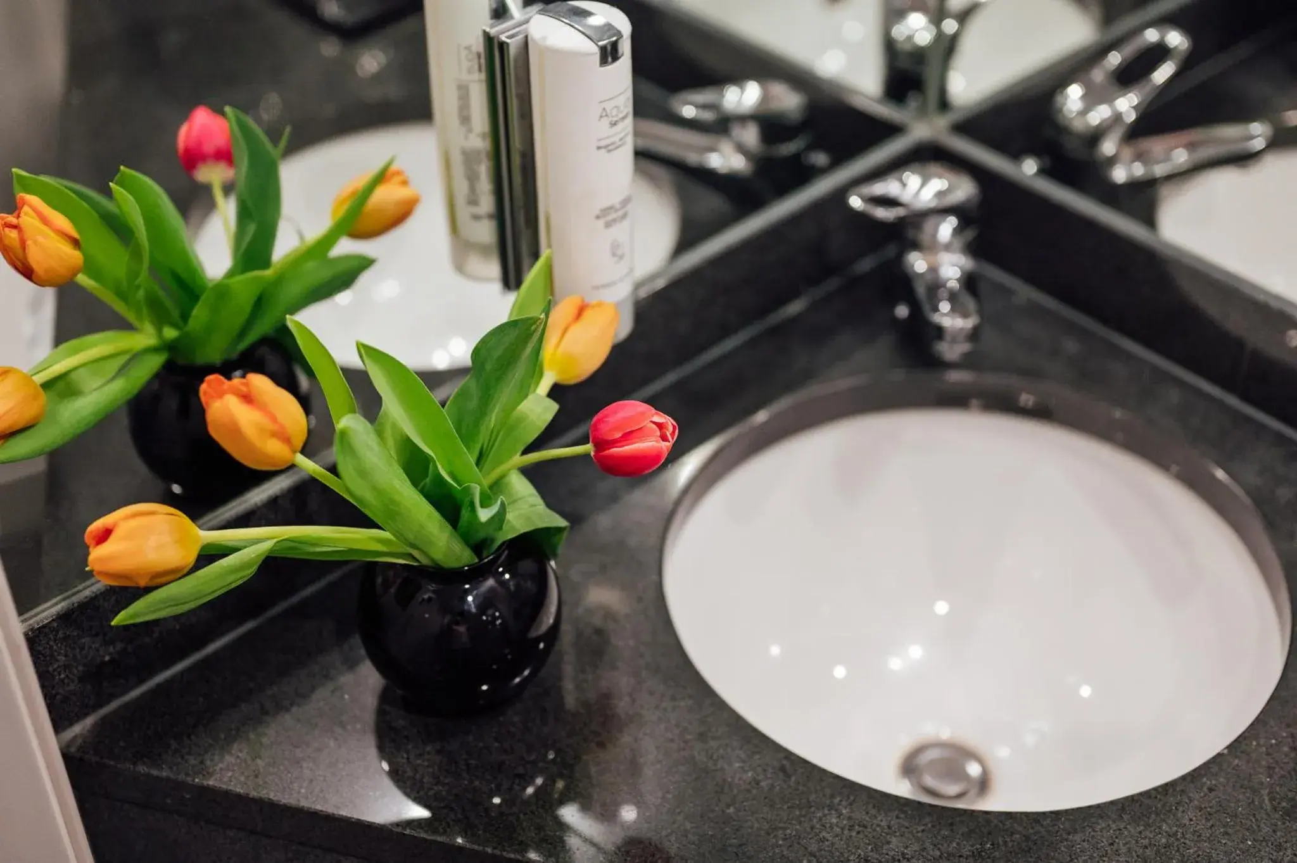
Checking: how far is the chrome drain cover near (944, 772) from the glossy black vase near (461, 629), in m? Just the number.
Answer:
0.384
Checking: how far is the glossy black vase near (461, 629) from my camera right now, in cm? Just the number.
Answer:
131.6
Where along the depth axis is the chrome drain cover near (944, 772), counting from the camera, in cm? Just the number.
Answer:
149.5
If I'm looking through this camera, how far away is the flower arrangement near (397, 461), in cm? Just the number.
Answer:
131.1
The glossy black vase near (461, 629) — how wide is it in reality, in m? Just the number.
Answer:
0.122
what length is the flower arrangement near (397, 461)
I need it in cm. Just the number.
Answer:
34.2
